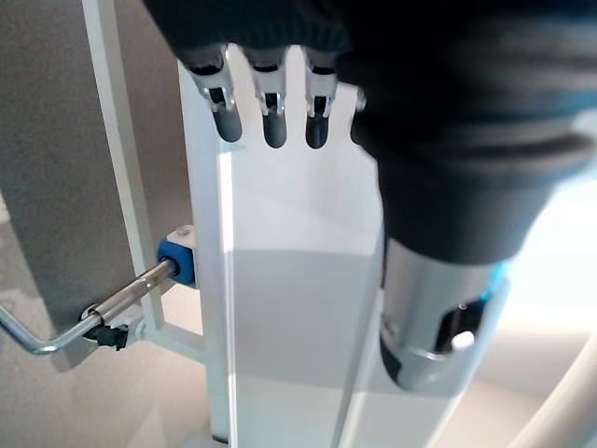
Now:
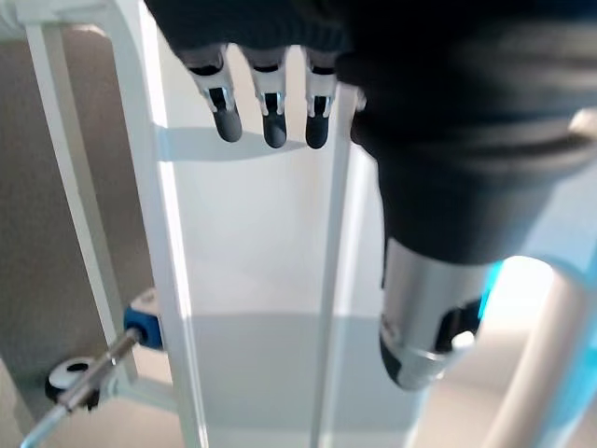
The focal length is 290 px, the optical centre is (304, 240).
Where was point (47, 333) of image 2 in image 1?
[82, 272]
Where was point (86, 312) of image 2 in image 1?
[119, 257]
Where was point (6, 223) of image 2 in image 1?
[48, 158]
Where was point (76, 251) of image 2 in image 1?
[113, 195]
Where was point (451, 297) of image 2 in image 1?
on the gripper
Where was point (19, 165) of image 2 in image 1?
[61, 101]
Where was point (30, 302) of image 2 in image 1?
[67, 240]
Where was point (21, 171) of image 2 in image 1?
[64, 107]
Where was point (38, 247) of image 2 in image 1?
[77, 187]
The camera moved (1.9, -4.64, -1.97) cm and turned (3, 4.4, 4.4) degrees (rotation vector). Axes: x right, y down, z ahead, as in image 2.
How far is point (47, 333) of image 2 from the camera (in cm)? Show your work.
In image 1: (82, 272)
Lens distortion: small
Corrected for the turn = (82, 272) rotated by (-3, -4.4, -4.4) degrees = (46, 309)
Disparity in y = 309 − 333 = -24 px
Pixels from centre = 309 − 240 = 69 px
Depth = (focal length × move down − pixels from centre × move ahead) / disparity = (290 × (-4.64) − 69 × (-1.97)) / (-24) = (-1345.6 − (-135.93)) / (-24) = -1209.67 / (-24) = 50.4 cm
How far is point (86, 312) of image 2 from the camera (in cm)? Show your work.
In image 1: (119, 257)
Lens distortion: small
Corrected for the turn = (119, 257) rotated by (-3, -4.4, -4.4) degrees = (87, 290)
Disparity in y = 290 − 312 = -22 px
Pixels from centre = 290 − 240 = 50 px
Depth = (focal length × move down − pixels from centre × move ahead) / disparity = (290 × (-4.64) − 50 × (-1.97)) / (-22) = (-1345.6 − (-98.5)) / (-22) = -1247.1 / (-22) = 56.7 cm
